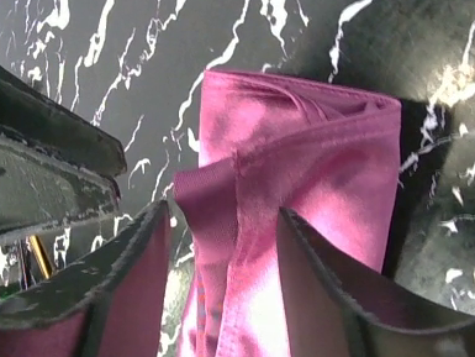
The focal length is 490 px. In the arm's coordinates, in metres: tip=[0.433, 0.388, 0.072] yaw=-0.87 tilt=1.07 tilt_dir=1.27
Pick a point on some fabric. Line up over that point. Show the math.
Fabric: at (310, 147)
Spot straight below the gripper: (229, 213)
Offset right in the picture ~ 0.019 m
Offset up in the picture ~ 0.021 m
Picture right, in the arm's axes = (cos(yaw), sin(yaw)) = (cos(-0.87), sin(-0.87)) = (0.645, -0.764)
Picture up, in the arm's axes = (-sin(yaw), cos(yaw)) = (0.764, 0.645)
Move = offset right * picture right + offset up * picture up = 0.019 * (0.645, -0.764) + 0.021 * (0.764, 0.645) = (0.028, -0.001) m
Target = tip + move = (0.433, 0.388) + (0.028, -0.001) = (0.461, 0.387) m
Length of the move = sqrt(0.028**2 + (-0.001)**2) = 0.028 m
Lined up to begin with (within 0.02 m)? 0.028 >= 0.02, so no
